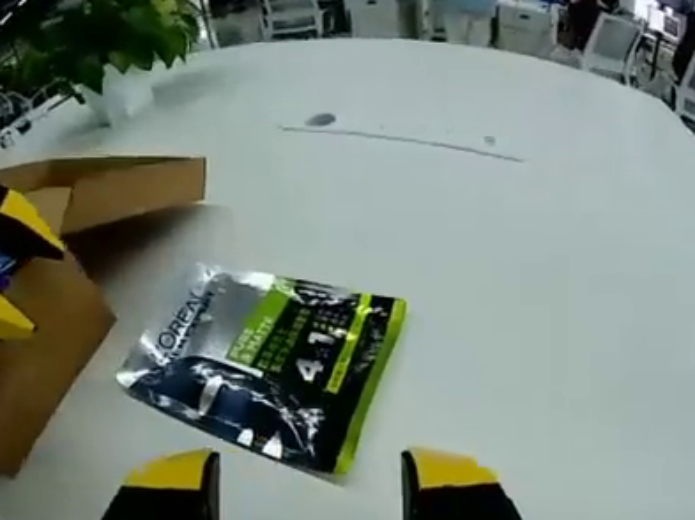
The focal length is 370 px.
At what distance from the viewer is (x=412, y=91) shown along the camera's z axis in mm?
528

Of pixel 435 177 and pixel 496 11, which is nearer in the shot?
pixel 435 177

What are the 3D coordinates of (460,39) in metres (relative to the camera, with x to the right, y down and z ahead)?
(0.833, -1.569, 2.236)

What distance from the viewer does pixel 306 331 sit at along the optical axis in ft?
0.746

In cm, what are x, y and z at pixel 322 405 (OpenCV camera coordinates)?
(-1.2, 7.9, 19.0)

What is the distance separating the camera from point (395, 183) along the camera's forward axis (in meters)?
0.343

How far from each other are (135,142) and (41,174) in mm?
164

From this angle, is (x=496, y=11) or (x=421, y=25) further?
(x=421, y=25)

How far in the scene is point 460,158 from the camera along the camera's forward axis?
37.1 centimetres

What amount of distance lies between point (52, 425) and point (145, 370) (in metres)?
0.088

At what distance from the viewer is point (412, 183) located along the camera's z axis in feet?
1.116

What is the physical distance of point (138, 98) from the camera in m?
0.613

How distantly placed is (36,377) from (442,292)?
11.09 inches

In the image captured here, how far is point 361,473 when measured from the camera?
16.5cm

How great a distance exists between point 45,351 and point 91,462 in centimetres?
8.0

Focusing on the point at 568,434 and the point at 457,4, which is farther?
the point at 457,4

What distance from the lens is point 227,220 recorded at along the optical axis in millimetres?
320

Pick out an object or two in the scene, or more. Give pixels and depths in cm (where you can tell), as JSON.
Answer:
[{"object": "white tabletop", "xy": [573, 262], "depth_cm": 25.8}, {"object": "open cardboard shoe box", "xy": [25, 336]}]
